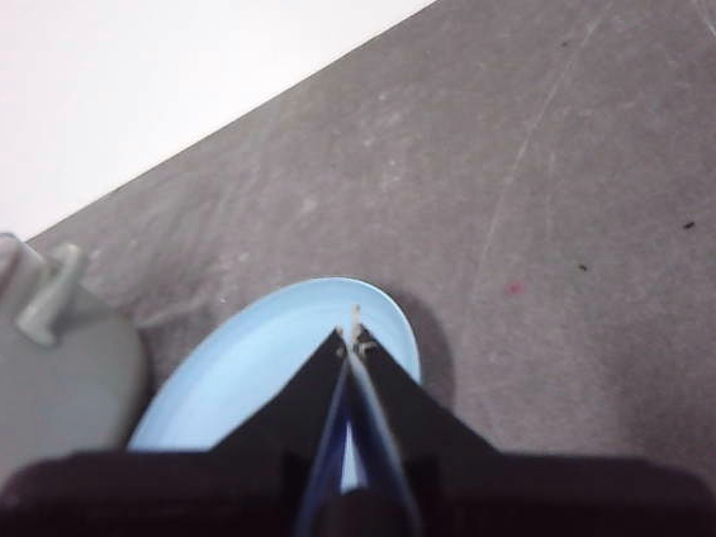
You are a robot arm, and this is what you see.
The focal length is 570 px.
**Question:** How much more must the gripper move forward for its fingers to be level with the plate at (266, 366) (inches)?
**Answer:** 7.9

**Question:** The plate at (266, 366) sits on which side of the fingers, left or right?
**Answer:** left

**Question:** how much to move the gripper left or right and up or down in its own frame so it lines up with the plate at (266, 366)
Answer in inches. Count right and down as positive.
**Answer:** -2.2, 5.7

